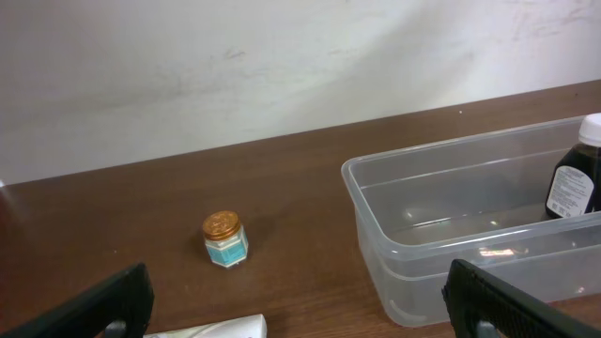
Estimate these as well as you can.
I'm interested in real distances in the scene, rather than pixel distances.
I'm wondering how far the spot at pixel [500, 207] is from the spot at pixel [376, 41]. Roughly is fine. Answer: 36 centimeters.
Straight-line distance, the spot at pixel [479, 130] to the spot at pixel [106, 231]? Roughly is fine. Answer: 61 centimeters.
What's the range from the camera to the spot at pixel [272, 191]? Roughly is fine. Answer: 45 centimeters.
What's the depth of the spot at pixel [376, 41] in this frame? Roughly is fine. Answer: 56 centimeters.
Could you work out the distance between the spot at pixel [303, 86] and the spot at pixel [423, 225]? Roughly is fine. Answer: 35 centimeters.
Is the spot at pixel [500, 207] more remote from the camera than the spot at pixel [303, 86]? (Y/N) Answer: N.
